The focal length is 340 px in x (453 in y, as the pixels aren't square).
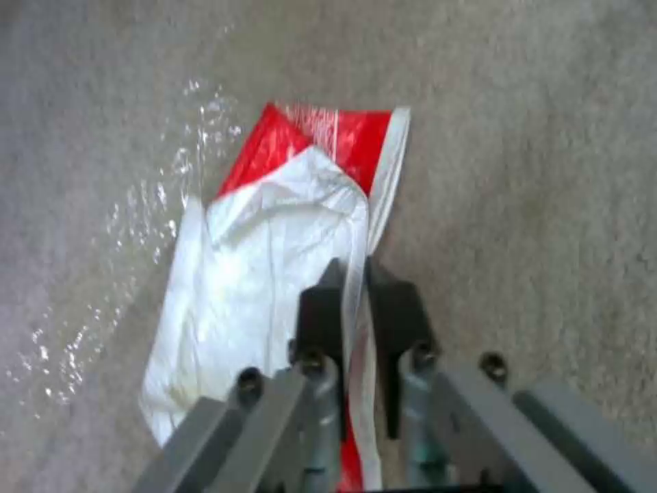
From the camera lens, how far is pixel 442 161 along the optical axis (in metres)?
0.146

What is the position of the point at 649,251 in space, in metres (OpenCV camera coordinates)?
(0.120, 0.003, 0.125)

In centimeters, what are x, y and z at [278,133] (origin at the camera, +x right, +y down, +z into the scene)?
(-2.2, -3.6, 15.1)

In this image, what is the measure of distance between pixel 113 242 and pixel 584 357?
8.77 inches

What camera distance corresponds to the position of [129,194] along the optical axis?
183mm

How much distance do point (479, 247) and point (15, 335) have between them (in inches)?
9.81

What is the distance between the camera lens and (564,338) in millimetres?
128

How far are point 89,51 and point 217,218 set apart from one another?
131 millimetres

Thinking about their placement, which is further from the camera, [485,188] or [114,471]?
[114,471]

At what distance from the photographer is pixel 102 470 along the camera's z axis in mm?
169

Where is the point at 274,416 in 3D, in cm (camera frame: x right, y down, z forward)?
(-1.1, 2.8, 7.1)

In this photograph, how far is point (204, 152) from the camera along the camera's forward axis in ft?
0.573

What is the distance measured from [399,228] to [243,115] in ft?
0.294

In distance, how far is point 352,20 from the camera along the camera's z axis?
16.2 centimetres

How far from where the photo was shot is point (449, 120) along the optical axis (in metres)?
0.147

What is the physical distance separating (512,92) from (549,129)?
1.8cm

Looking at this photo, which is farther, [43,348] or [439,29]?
[43,348]

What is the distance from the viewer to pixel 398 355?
0.093 m

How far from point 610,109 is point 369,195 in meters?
0.098

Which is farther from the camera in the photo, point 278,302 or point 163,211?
point 163,211

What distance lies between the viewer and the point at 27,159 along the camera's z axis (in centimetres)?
20.3
